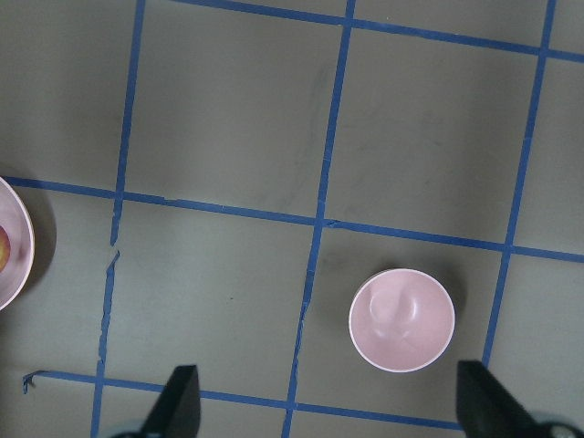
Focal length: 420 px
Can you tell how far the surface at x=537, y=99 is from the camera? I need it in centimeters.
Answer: 50.1cm
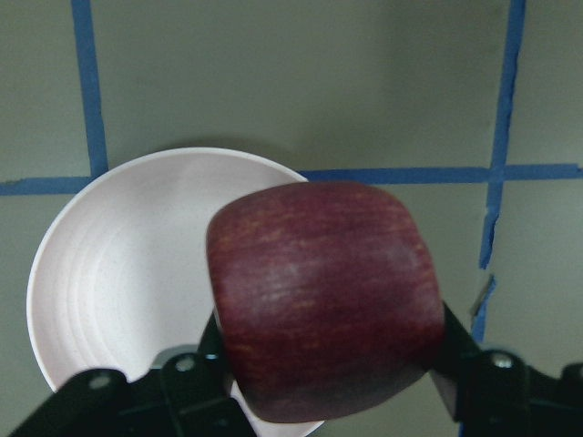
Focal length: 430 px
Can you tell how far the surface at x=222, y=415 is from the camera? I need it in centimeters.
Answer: 8.1cm
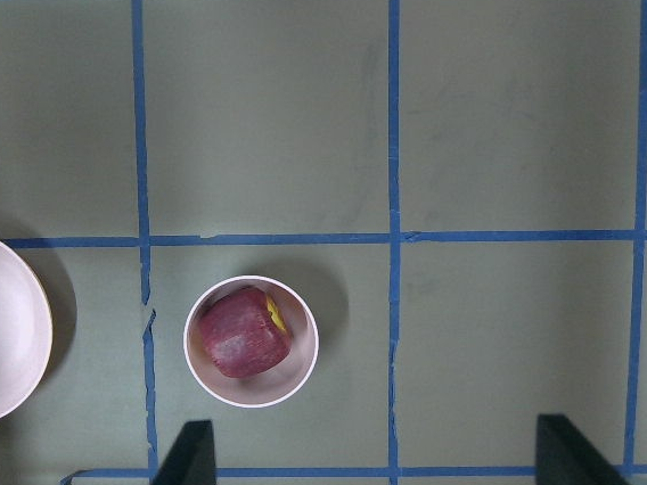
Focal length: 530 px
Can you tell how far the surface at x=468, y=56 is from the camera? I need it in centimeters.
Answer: 49.1cm
